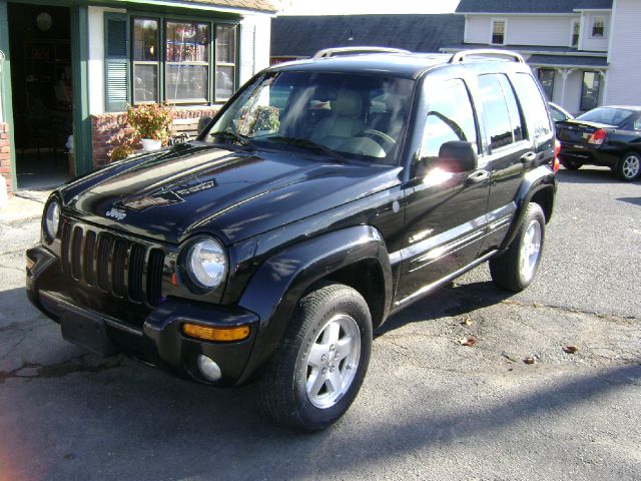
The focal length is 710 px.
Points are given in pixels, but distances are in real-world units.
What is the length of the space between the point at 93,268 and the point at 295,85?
2.01 meters

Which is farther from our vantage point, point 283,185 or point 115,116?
point 115,116

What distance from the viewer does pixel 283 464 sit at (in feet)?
11.5

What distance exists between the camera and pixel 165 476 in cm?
335

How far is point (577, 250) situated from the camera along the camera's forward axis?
8094mm

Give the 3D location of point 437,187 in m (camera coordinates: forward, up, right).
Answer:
(4.56, 0.34, 0.75)

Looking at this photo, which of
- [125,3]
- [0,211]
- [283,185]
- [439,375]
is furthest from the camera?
[125,3]

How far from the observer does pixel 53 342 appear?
484cm

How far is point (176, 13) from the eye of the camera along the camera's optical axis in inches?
442

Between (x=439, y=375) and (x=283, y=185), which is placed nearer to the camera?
(x=283, y=185)

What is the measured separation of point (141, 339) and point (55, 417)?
2.99 ft

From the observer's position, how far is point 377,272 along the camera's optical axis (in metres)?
4.11

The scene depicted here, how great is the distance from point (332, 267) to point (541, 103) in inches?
142

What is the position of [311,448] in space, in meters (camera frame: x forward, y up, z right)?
(3.66, -1.08, -0.04)

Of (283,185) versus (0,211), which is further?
(0,211)

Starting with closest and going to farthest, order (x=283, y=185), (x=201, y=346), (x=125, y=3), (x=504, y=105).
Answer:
(x=201, y=346), (x=283, y=185), (x=504, y=105), (x=125, y=3)

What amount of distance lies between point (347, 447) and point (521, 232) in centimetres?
302

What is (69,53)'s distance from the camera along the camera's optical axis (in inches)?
513

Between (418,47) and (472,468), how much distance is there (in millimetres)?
45368

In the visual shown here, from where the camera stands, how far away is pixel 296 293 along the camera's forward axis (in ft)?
11.3

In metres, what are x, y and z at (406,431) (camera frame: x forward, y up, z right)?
(3.89, -1.05, 0.47)

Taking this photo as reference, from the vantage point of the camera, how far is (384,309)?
4215 millimetres

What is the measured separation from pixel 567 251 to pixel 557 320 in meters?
2.45
